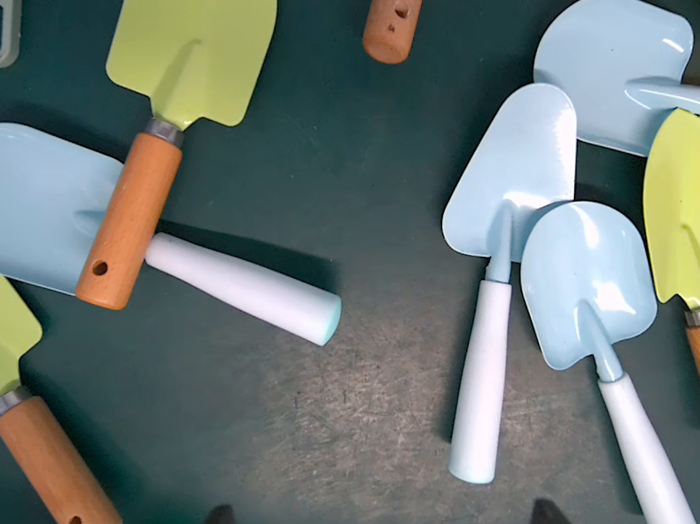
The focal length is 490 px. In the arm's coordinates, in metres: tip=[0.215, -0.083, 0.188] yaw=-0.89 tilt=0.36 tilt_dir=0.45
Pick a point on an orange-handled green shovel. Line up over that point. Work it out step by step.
Orange-handled green shovel: pixel (196, 21)
Going straight down, the gripper lands at: (357, 277)
Gap right in the picture ≈ -0.079 m
Gap up in the picture ≈ 0.127 m
Picture right, in the arm's axes = (cos(yaw), sin(yaw)) = (cos(-0.89), sin(-0.89)) = (0.629, -0.777)
Picture up, in the arm's axes = (-sin(yaw), cos(yaw)) = (0.777, 0.629)
Move = gap right × picture right + gap up × picture up = -0.079 × (0.629, -0.777) + 0.127 × (0.777, 0.629) = (0.049, 0.141) m
Goal = tip + move = (0.215, -0.083) + (0.049, 0.141) = (0.264, 0.058) m
Distance to move = √(0.049² + 0.141²) = 0.149 m
Lined up before the move (within 0.02 m)? 0.149 ≥ 0.02, so no
